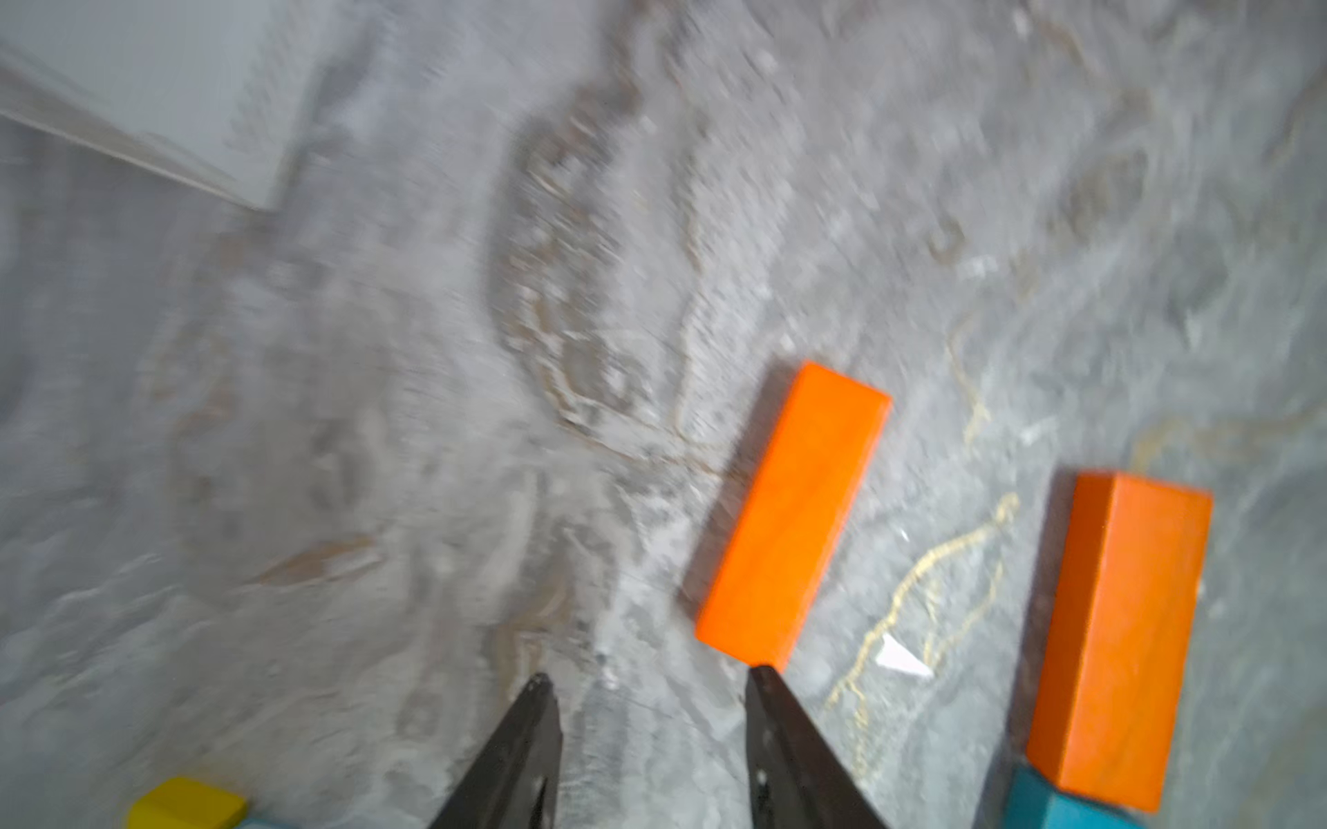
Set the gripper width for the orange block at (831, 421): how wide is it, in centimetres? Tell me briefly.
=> Close to 3.0 cm.
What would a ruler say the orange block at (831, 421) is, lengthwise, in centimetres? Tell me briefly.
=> around 8.8 cm
